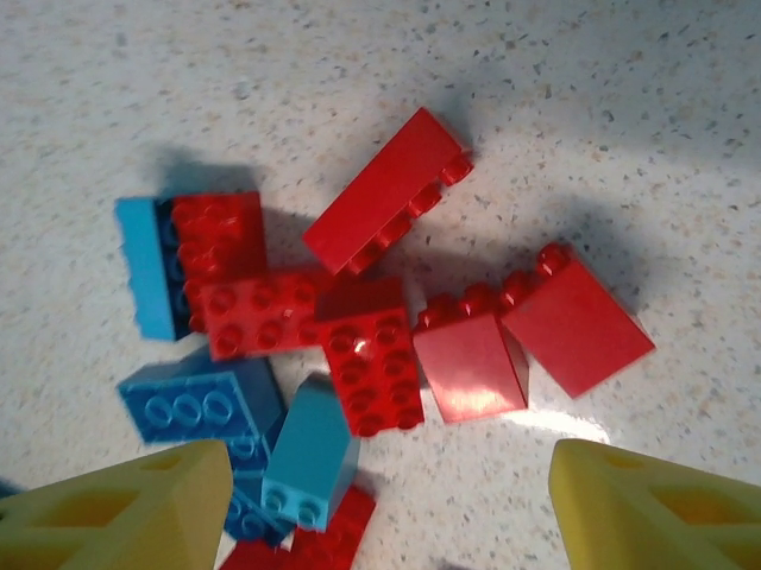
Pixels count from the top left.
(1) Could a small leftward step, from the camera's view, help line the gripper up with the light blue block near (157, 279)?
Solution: yes
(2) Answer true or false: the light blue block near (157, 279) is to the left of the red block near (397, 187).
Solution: true
